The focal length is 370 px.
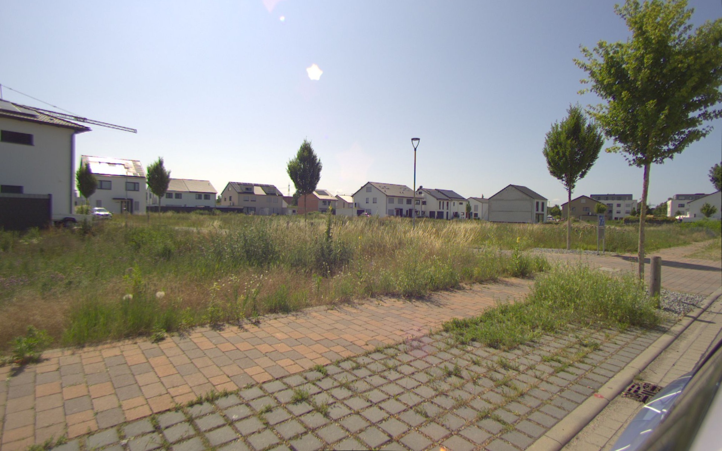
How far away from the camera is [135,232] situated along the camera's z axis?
1752cm

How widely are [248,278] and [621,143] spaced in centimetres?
815

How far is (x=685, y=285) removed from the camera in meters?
8.51

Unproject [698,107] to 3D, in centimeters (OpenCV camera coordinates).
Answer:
(642, -205, 699)

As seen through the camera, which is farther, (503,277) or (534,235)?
(534,235)

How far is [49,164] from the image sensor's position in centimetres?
2282

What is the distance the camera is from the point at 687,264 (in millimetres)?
12410

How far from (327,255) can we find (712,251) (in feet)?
60.5

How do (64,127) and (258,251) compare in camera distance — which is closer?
(258,251)

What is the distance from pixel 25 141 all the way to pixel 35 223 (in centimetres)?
587

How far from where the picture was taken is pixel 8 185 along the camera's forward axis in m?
21.4

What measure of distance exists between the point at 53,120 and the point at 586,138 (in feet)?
95.6

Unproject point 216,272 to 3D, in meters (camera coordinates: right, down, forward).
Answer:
(-2.38, 0.83, 6.33)

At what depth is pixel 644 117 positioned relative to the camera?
23.4ft

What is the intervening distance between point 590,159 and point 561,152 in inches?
44.8

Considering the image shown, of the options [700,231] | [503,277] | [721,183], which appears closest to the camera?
[503,277]

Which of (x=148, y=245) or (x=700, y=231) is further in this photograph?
(x=700, y=231)

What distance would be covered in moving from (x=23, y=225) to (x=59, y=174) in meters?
5.28

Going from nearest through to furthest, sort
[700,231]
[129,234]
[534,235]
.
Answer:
[129,234] < [534,235] < [700,231]

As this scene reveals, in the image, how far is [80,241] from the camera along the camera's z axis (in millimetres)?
17889

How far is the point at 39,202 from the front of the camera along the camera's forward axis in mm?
19639

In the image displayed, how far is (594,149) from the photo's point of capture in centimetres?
1517

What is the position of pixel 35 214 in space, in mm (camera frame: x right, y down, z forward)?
(-16805, -342, 19564)
